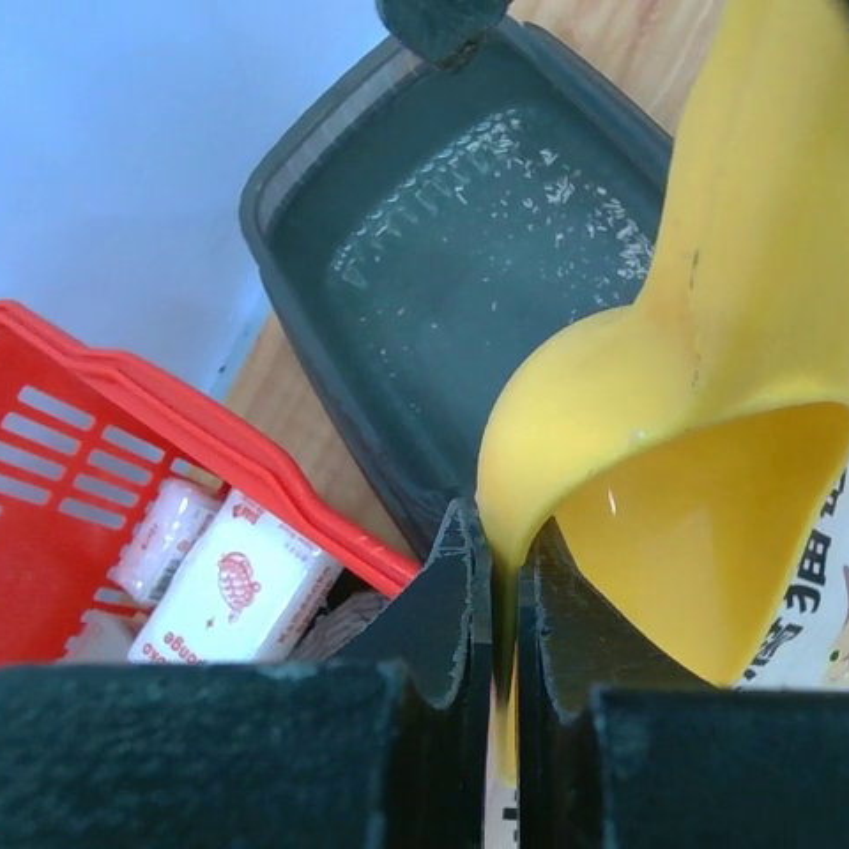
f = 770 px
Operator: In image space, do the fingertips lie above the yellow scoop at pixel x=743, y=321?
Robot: no
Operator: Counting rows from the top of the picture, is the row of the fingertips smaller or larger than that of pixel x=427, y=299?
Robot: larger
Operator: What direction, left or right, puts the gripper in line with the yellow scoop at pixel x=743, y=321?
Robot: right
